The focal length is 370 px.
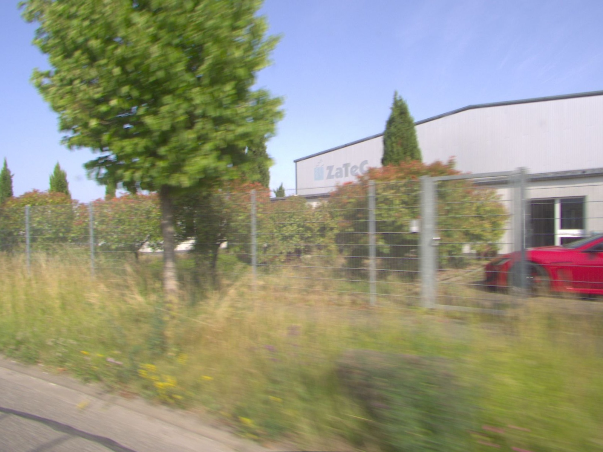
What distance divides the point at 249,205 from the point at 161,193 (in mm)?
3687

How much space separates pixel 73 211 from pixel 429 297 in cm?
1184

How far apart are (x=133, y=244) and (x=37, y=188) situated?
14.3 ft

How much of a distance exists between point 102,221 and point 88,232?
553mm

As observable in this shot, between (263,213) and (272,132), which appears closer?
(272,132)

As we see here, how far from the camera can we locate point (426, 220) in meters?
5.75

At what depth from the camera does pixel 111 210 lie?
33.4 feet

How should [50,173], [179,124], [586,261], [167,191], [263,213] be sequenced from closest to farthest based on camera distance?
[179,124] < [167,191] < [586,261] < [263,213] < [50,173]

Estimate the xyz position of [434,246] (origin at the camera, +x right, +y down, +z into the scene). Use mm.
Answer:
(2087, 312, 5783)

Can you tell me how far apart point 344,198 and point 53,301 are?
17.8ft

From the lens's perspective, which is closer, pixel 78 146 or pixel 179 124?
pixel 179 124

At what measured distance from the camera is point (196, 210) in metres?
8.20

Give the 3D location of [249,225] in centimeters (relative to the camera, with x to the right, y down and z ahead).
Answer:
(-114, -2, 809)

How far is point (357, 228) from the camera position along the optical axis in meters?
8.36

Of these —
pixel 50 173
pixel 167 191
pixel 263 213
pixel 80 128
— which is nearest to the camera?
pixel 80 128

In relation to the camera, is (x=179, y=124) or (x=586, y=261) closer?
(x=179, y=124)

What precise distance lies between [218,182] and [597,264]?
21.8 ft

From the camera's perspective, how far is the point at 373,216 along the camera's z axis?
252 inches

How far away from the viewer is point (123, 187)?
16.1ft

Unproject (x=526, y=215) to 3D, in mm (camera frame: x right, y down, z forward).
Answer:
(3105, -141, 5068)

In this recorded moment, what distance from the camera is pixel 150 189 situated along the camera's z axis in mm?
4818

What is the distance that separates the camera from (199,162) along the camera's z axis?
11.4 ft

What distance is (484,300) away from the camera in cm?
671
